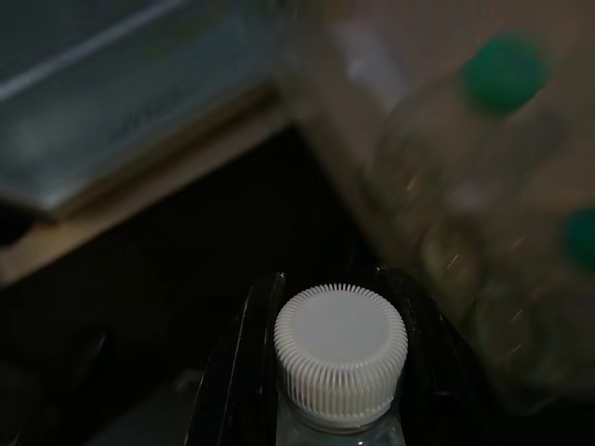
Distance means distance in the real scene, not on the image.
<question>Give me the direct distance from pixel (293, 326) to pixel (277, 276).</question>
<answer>2.4 centimetres</answer>
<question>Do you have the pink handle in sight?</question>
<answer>No</answer>
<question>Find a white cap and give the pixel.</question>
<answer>(341, 348)</answer>
